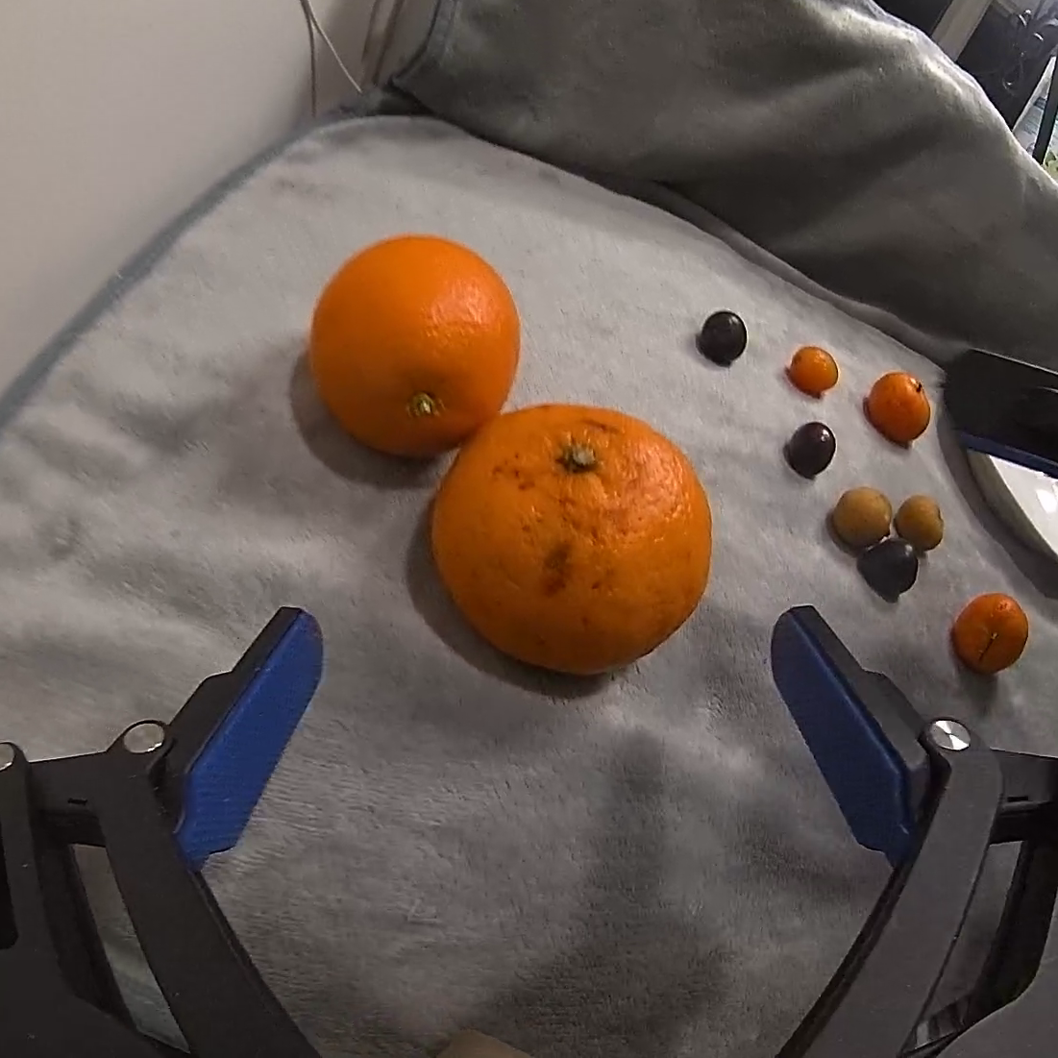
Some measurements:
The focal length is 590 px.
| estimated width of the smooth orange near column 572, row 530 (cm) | 6.9 |
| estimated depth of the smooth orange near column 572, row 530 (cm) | 12.7 |
